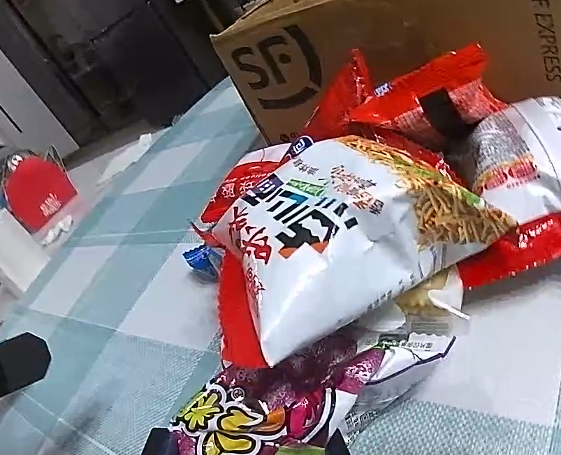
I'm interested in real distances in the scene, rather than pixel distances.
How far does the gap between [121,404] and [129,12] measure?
2.107m

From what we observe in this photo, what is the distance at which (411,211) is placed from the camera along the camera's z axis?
0.104 meters

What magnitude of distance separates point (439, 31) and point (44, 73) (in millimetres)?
2773

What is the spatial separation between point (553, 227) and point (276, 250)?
0.092 m

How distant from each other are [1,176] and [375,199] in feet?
5.923

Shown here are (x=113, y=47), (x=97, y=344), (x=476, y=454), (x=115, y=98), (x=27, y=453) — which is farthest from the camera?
(x=115, y=98)

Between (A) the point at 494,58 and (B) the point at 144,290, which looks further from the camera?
(B) the point at 144,290

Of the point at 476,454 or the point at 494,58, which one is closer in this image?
the point at 476,454

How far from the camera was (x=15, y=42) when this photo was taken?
7.061 feet

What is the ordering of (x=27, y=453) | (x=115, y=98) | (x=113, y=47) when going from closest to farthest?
(x=27, y=453)
(x=113, y=47)
(x=115, y=98)

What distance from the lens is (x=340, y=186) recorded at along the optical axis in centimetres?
11.4

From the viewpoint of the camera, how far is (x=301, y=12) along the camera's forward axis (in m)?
0.202

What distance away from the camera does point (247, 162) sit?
0.845 ft

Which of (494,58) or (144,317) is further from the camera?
(144,317)

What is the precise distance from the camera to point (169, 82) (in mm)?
2095

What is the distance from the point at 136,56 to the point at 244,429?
7.400 feet

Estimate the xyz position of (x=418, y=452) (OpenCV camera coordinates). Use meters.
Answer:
(0.043, 0.064, 0.111)

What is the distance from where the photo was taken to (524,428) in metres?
0.102

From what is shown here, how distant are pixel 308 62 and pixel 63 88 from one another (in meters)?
2.662

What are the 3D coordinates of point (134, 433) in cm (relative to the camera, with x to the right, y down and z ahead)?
(-6.2, 8.6, 16.0)

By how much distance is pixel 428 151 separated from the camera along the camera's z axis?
161 mm

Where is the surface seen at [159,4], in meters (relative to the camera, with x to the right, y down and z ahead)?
(-0.520, -1.088, 1.782)

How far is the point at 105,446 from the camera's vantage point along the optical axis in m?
0.160
